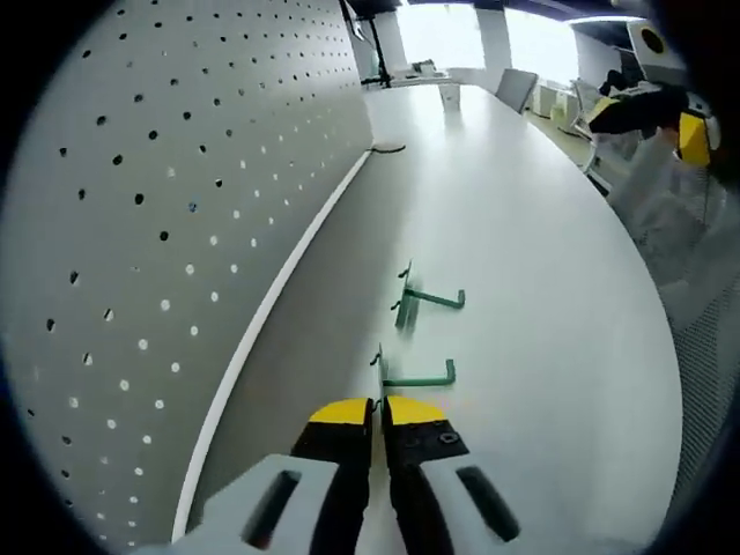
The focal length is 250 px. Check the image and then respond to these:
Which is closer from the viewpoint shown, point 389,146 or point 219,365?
point 219,365

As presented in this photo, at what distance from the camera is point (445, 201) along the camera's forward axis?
233 mm

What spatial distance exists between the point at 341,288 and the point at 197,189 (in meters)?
0.12

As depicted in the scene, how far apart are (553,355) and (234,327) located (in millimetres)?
208

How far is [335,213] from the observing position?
10.05 inches

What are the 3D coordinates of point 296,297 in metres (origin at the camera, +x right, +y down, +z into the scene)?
(-0.060, 0.012, 0.184)

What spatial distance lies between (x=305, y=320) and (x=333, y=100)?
256 millimetres

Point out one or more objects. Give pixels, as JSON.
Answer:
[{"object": "upright white pegboard", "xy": [172, 174]}, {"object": "dark cable", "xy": [387, 149]}]

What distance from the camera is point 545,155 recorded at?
0.961 feet

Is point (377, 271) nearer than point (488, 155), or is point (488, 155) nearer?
point (377, 271)

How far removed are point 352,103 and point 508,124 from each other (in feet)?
1.29

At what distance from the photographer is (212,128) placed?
103 mm

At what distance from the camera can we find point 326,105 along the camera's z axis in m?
0.22

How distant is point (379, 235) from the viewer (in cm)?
21.5

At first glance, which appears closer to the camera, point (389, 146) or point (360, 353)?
point (360, 353)

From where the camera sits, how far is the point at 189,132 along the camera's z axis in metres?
0.09

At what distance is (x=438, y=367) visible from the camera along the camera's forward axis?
0.13m

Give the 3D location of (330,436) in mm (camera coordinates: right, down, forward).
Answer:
(-15, 52, 70)
